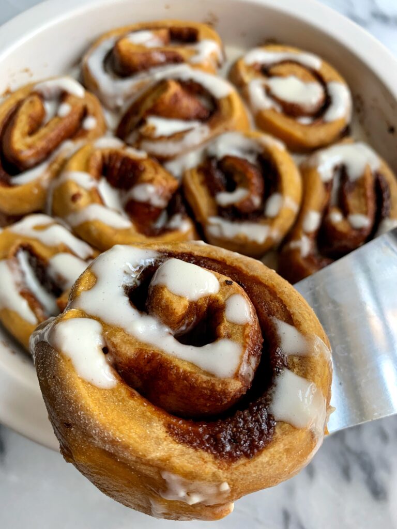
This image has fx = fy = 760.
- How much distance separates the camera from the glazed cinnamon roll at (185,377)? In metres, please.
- approximately 0.191 m
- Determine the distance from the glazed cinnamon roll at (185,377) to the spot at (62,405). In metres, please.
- approximately 0.031 m
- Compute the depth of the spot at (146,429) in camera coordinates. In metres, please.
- approximately 0.184 m
